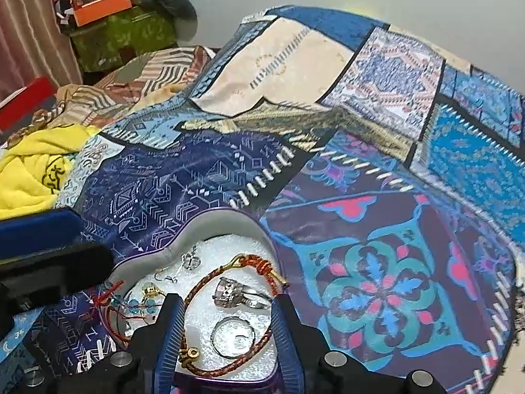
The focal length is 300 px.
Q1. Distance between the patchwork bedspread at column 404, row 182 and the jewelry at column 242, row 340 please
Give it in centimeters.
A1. About 16.9 centimeters.

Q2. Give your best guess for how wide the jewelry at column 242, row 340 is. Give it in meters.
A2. About 0.021 meters.

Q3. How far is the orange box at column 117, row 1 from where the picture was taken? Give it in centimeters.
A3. About 100.3 centimeters.

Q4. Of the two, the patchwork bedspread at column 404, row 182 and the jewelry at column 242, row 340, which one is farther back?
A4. The patchwork bedspread.

